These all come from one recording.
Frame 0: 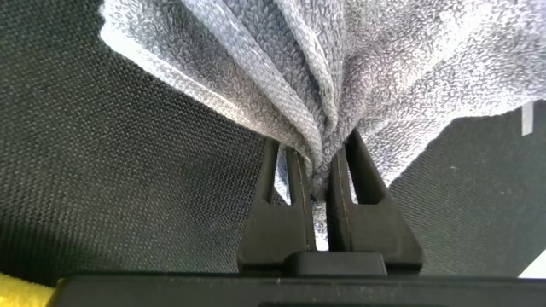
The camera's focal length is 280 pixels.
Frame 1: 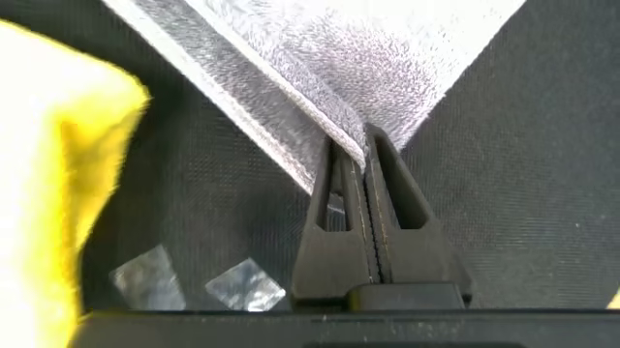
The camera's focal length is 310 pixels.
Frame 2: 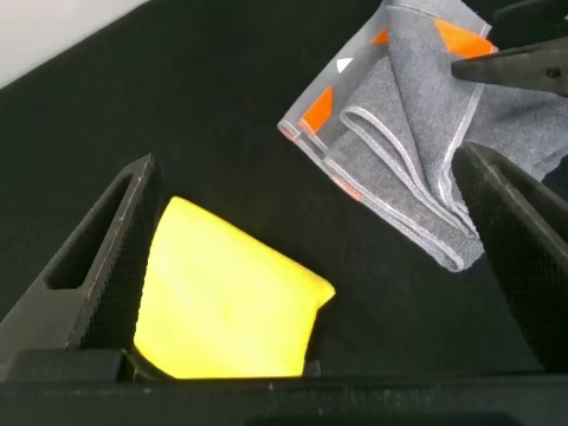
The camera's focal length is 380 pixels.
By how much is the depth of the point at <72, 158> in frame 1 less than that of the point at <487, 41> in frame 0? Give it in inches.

1.8 inches

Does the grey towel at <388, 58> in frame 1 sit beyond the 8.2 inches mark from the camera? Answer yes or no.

no

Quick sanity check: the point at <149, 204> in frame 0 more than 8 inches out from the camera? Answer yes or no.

no

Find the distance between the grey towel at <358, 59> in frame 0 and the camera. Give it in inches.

4.7 inches

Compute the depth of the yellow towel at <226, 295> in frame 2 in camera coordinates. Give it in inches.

10.6 inches

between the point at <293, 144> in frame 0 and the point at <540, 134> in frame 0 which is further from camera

the point at <540, 134> in frame 0

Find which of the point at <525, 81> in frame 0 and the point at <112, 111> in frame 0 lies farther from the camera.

the point at <525, 81> in frame 0

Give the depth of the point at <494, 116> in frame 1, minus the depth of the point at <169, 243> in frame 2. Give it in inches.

-4.9 inches

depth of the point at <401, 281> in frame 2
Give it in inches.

12.4 inches

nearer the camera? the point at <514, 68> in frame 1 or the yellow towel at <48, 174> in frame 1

the yellow towel at <48, 174> in frame 1

